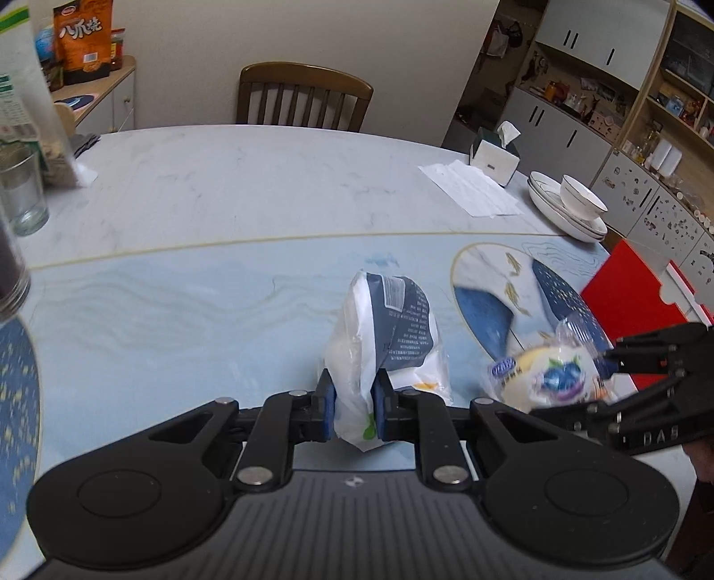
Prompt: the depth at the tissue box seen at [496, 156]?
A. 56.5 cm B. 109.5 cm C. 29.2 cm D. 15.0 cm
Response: A

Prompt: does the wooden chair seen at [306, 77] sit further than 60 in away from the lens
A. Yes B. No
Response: B

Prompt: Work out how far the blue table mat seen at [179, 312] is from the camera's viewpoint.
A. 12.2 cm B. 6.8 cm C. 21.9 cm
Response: C

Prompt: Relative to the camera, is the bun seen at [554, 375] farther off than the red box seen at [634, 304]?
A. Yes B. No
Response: B

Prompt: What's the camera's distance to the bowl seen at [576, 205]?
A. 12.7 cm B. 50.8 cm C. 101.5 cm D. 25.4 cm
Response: B

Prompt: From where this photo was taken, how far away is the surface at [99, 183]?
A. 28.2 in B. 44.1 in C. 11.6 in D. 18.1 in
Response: C

